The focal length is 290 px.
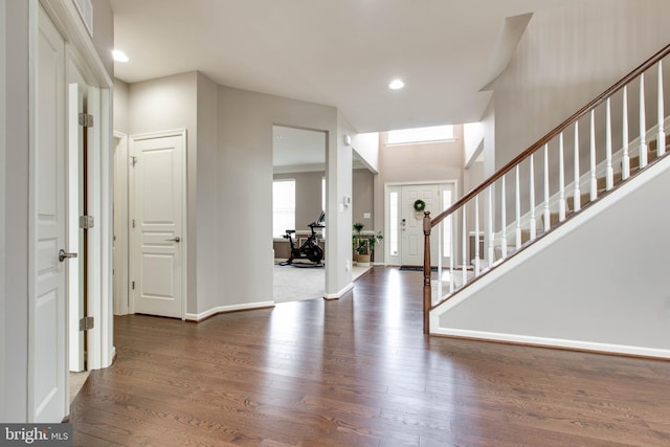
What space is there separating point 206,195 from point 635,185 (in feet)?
12.4

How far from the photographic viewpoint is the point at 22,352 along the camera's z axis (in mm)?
1040

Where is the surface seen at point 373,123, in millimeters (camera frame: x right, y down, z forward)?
(600, -1579, 4621)

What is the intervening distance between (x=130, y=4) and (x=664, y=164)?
410cm

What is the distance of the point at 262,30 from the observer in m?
2.43

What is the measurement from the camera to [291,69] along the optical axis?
3037 millimetres

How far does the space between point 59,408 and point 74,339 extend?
0.72 meters

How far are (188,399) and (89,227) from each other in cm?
135

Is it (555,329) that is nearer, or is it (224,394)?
(224,394)

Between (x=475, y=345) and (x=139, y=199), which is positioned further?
(x=139, y=199)

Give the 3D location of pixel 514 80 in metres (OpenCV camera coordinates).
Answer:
(2.10, -1.68, 3.44)

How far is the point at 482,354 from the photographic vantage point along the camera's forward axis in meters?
2.31

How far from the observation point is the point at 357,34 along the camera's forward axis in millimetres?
2459

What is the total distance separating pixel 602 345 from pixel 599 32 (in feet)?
10.8

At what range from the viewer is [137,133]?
325 cm

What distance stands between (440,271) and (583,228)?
1145 mm

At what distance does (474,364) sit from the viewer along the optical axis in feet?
7.02

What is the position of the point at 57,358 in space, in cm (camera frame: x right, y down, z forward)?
(-136, 66, 144)

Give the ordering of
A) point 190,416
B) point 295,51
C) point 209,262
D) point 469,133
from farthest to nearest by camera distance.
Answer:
point 469,133
point 209,262
point 295,51
point 190,416

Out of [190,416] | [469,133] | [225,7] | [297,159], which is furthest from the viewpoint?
[297,159]

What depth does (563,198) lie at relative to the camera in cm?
241

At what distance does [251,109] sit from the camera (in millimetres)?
3514

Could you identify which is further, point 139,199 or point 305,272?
point 305,272
